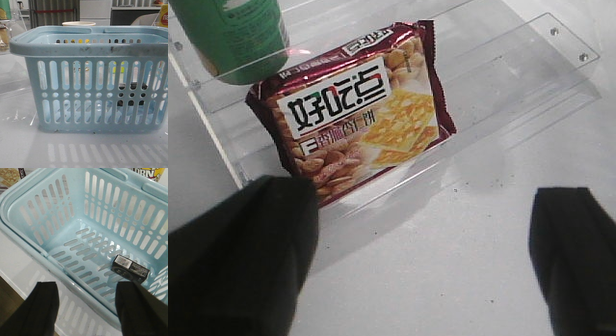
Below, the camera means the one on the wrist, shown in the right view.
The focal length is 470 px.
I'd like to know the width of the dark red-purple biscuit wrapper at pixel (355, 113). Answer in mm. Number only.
136
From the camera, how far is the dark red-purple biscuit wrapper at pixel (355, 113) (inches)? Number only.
13.9
